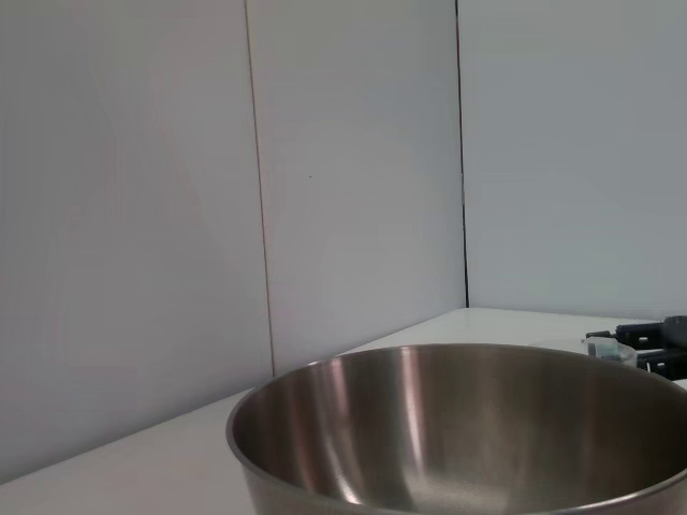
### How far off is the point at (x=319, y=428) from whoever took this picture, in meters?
Around 0.389m.

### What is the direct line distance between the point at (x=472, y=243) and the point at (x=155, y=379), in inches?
About 21.0in apart.

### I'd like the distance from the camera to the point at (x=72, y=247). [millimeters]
Depth: 519mm.

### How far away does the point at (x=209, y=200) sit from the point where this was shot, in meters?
Depth: 0.618m.

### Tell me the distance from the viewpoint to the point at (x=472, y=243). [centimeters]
The point at (x=472, y=243) sits about 95.4cm away.

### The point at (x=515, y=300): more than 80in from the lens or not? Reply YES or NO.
NO.

